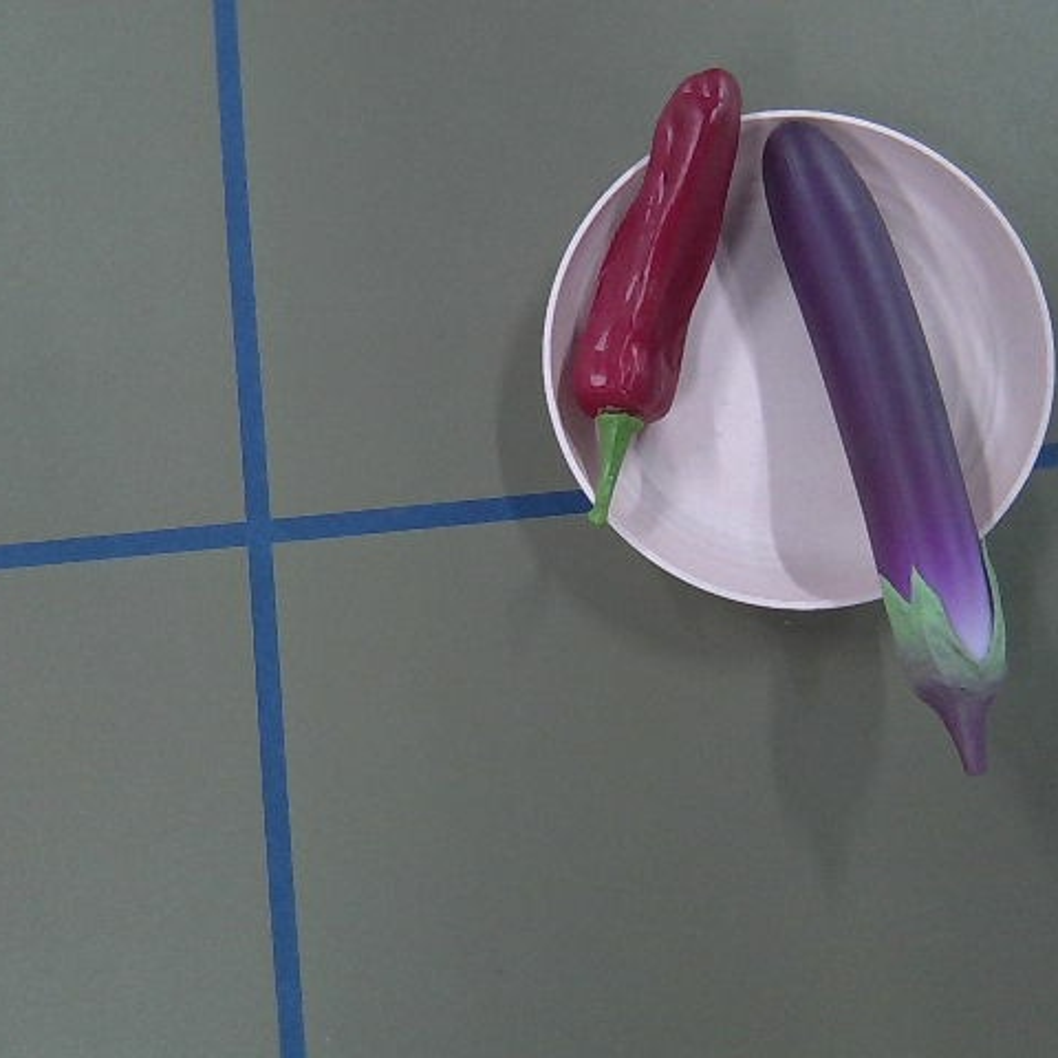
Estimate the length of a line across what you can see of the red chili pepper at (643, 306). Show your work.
Actual span: about 14.8 cm
Edges: (602, 447), (712, 70)
Apparent span = sqrt((712 - 602)^2 + (447 - 70)^2) = 393 px
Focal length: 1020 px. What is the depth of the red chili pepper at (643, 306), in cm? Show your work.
Distance = focal length * actual span / apparent span = 1020 * 14.8 / 393 = 38.4 cm
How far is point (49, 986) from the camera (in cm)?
40.6
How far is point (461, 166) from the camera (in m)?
0.435
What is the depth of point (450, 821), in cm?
40.9
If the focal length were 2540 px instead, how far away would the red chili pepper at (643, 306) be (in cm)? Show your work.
Distance = focal length * actual span / apparent span = 2540 * 14.8 / 393 = 95.7 cm
